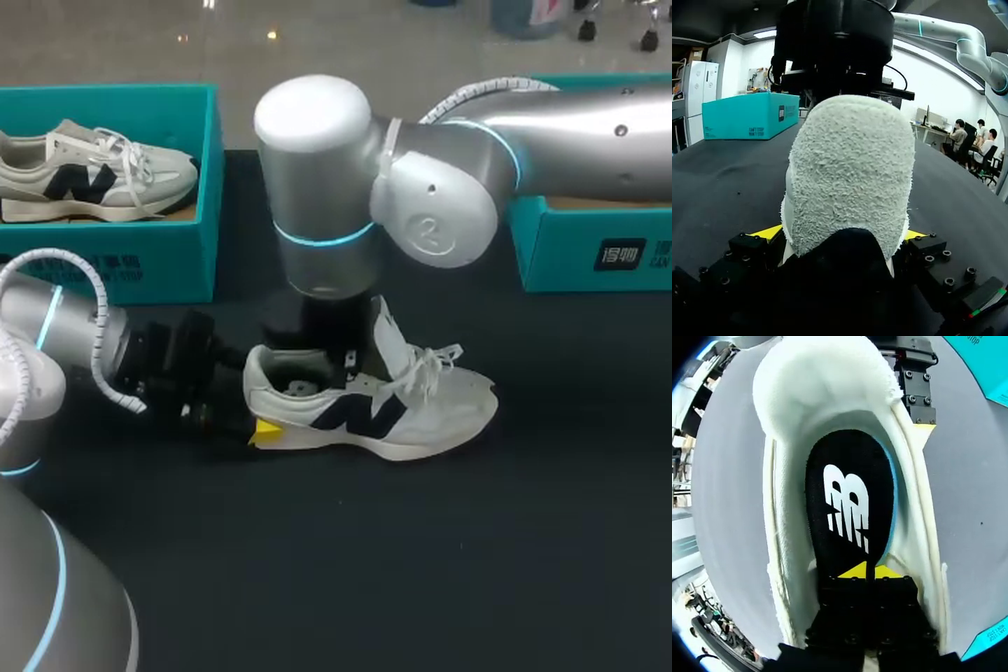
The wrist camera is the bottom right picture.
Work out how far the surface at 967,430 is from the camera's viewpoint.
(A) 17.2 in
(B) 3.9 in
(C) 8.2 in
(B)
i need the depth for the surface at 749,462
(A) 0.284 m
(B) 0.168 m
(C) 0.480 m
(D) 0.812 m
(B)
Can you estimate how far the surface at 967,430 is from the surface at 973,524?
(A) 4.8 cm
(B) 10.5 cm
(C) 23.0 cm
(B)
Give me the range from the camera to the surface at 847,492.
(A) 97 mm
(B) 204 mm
(A)
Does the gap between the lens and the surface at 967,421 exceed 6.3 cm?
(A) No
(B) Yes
(B)
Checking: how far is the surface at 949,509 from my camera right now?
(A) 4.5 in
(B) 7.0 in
(A)
